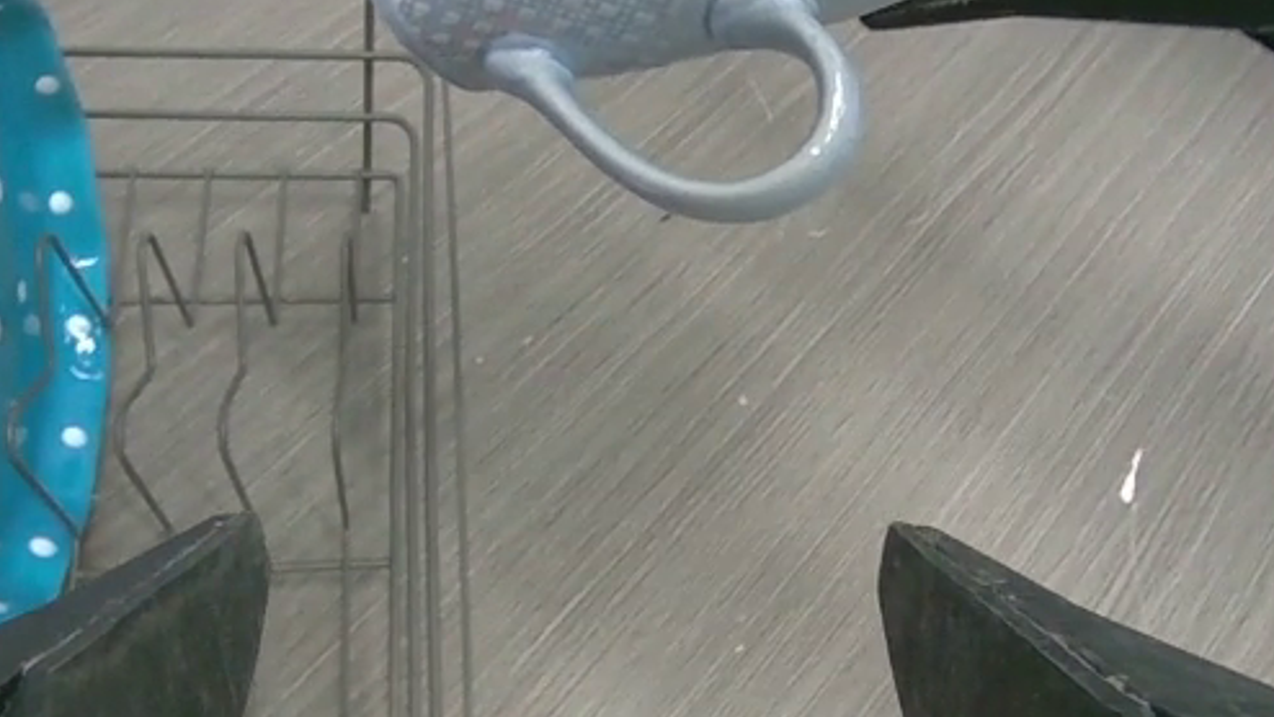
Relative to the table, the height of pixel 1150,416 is 0 millimeters.
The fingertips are 253 millimeters off the table.
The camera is 394 millimeters above the table.
